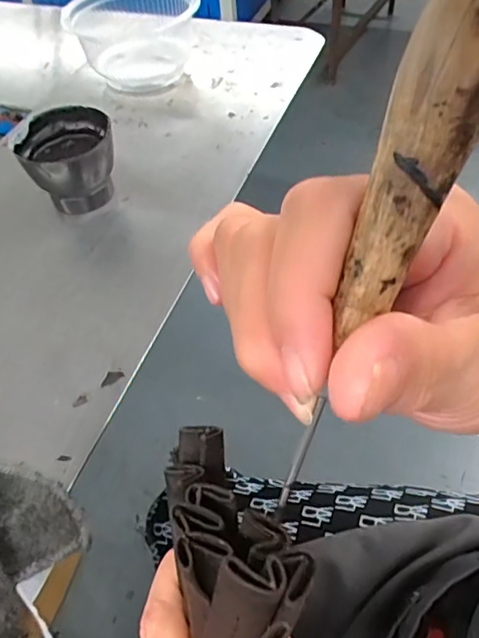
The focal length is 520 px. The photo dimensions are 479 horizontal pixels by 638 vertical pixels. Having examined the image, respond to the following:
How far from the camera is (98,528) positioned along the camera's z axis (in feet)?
3.676

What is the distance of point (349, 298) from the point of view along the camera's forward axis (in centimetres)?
11.2

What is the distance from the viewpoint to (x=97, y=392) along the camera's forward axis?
0.273 meters

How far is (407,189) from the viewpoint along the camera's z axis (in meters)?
0.099

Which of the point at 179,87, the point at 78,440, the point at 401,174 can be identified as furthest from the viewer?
the point at 179,87

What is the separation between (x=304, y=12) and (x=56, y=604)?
2.009 meters

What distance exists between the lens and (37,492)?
238 millimetres

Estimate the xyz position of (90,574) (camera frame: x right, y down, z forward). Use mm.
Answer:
(-296, 509, 1062)

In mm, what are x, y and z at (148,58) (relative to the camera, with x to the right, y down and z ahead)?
(-84, -242, 484)

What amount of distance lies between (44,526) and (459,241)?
202mm

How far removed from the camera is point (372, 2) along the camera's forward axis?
221.8 centimetres

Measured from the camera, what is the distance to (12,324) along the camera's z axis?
306 millimetres

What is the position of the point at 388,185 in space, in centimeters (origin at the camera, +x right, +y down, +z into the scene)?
(2.9, -2.6, 10.1)

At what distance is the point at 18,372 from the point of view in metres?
0.284

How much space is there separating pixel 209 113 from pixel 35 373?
0.265m

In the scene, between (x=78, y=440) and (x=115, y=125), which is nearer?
(x=78, y=440)

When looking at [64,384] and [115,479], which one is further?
[115,479]

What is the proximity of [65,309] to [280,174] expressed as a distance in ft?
5.002

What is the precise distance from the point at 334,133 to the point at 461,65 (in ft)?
6.766

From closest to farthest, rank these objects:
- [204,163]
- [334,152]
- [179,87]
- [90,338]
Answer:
[90,338], [204,163], [179,87], [334,152]

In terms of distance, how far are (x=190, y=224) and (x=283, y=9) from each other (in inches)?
73.95

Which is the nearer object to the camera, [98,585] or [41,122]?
[41,122]

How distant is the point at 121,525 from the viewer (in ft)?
3.729
